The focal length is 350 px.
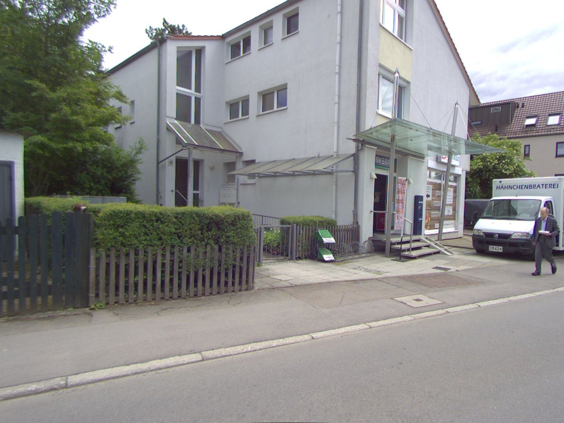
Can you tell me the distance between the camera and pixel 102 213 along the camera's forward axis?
5.13 metres

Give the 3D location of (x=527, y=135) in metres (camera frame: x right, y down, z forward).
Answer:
(23.17, -6.92, 32.17)

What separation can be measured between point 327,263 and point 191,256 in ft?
13.4

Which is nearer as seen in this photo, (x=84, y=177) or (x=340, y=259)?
(x=340, y=259)

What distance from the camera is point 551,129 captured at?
101ft

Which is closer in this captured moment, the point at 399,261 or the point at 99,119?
the point at 399,261

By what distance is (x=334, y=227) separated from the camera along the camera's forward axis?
10.3m

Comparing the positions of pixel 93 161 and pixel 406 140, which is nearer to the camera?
pixel 93 161

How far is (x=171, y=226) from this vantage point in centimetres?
550

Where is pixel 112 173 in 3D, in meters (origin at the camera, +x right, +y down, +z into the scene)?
(-5.92, -1.28, 12.33)

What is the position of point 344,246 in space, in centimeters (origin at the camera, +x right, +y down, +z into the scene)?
(192, 102, 1054)

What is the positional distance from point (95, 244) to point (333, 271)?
4.74 metres

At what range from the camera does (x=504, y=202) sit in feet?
42.3

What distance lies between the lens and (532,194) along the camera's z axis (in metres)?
11.6

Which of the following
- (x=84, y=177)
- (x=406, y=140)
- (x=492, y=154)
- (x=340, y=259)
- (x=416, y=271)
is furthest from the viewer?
(x=492, y=154)

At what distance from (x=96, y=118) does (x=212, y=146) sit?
4487 mm

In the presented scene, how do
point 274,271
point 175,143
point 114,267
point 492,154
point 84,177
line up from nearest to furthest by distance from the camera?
point 114,267
point 274,271
point 84,177
point 175,143
point 492,154

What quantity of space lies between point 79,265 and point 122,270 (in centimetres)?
56

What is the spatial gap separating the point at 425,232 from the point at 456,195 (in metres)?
4.25

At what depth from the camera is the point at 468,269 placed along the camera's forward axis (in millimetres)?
8818

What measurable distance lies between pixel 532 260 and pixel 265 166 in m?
8.27

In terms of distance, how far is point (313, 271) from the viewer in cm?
773

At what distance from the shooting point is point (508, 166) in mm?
24591
